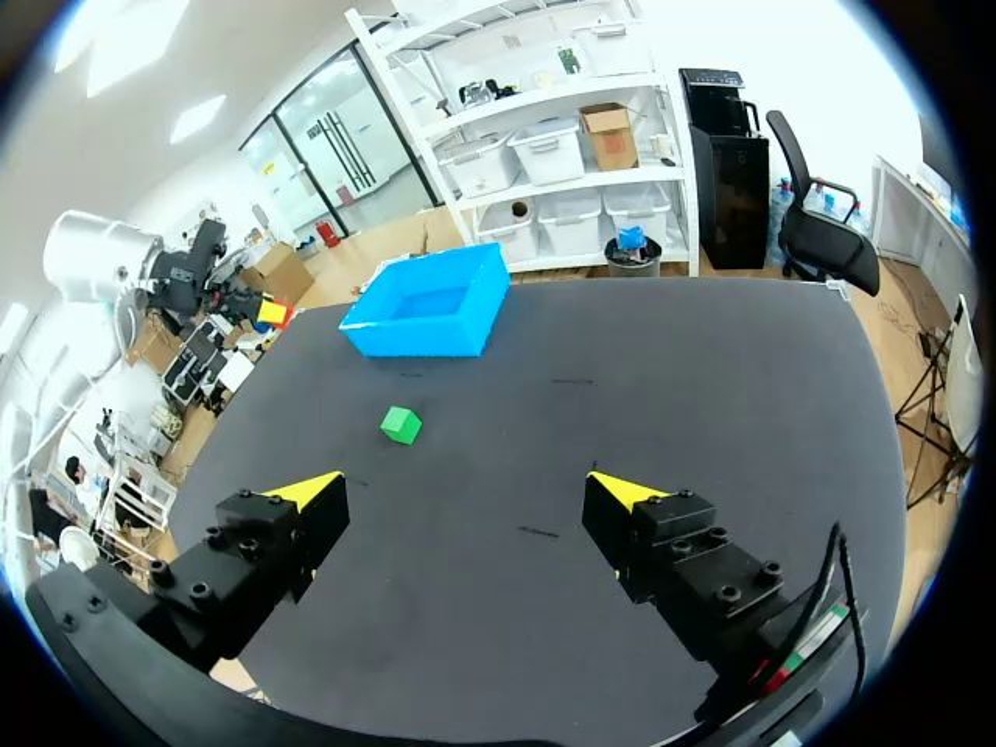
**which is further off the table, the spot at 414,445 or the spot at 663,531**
The spot at 663,531

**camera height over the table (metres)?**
0.276 m

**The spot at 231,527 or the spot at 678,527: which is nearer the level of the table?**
The spot at 678,527

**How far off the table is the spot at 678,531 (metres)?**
0.189 m

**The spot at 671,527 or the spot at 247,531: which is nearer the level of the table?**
The spot at 671,527

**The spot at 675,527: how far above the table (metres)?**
0.191 m

